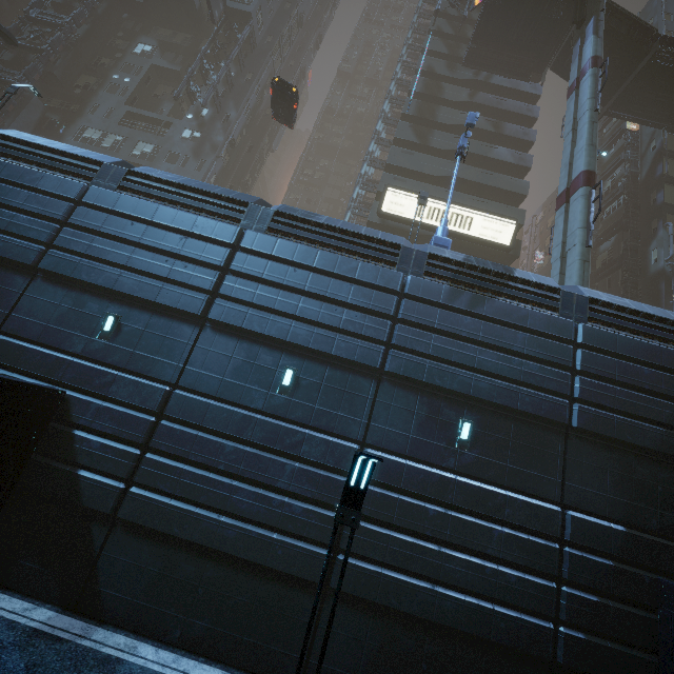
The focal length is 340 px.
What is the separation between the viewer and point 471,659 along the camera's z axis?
856 cm

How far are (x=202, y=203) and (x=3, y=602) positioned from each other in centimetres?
1272

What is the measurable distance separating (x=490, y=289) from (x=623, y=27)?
95.0ft

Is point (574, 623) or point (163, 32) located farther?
point (163, 32)

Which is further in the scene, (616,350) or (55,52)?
(55,52)

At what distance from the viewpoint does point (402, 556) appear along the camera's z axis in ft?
29.6

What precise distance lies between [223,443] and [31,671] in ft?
17.7

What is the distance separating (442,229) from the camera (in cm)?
1403

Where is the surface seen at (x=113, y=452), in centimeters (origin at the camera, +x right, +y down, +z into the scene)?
(-631, 325, 951)

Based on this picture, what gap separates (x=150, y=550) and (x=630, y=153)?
44757 mm

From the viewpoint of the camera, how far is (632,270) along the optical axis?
27.0 m

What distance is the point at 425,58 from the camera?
32.3 metres

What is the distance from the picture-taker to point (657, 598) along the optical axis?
896 cm

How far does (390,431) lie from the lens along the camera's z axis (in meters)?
10.2

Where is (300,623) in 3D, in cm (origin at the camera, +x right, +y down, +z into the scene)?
(-93, 736, 864)

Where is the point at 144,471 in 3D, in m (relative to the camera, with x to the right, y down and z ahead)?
(-5.36, 3.74, 9.39)

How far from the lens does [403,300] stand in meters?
11.4

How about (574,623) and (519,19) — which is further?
(519,19)

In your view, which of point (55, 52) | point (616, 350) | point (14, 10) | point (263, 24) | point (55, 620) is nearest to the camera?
point (55, 620)

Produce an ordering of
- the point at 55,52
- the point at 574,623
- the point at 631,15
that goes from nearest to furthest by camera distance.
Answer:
the point at 574,623
the point at 631,15
the point at 55,52

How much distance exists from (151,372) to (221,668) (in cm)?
791

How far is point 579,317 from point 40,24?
51.0m

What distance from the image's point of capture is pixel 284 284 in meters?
11.4
